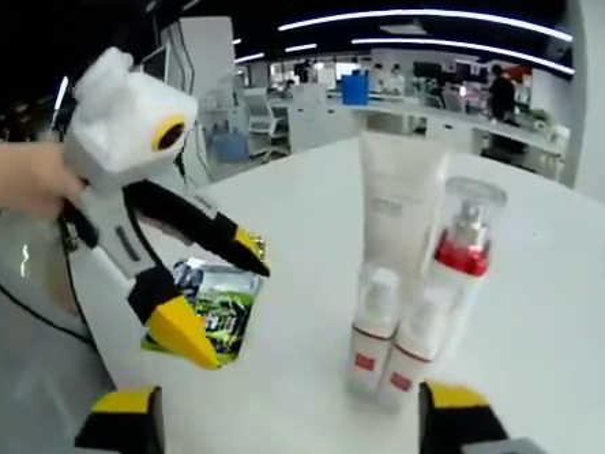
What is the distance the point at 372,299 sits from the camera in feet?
0.510

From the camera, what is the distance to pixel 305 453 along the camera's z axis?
15.9 cm

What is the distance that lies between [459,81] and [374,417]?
16.872 ft

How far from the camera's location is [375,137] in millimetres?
177

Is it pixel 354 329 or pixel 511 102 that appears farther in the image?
pixel 511 102

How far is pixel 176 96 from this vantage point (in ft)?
0.505

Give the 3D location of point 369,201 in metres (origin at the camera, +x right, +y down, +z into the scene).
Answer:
(0.046, -0.018, 0.192)

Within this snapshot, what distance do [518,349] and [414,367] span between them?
176 millimetres

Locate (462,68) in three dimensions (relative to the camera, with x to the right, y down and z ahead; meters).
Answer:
(2.650, -2.708, 3.677)

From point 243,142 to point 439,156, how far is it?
355.2 centimetres

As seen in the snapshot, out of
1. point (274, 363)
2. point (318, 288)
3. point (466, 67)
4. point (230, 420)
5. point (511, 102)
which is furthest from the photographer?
point (466, 67)

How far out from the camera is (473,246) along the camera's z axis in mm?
149

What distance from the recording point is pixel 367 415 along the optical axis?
0.604 feet

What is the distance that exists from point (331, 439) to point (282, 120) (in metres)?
3.520

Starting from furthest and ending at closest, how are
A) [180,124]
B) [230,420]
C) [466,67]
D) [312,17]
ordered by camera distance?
[312,17] > [466,67] > [230,420] > [180,124]

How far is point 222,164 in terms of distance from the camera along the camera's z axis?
3.604 metres

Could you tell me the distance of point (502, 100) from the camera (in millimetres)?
2869

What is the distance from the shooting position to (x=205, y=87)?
3.991 m

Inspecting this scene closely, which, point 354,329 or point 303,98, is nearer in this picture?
point 354,329

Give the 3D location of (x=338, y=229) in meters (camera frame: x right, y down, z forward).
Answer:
(0.057, 0.004, 0.451)

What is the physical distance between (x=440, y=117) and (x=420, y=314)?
235.5cm

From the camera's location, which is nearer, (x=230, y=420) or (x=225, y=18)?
(x=230, y=420)

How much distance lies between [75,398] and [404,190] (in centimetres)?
35.1
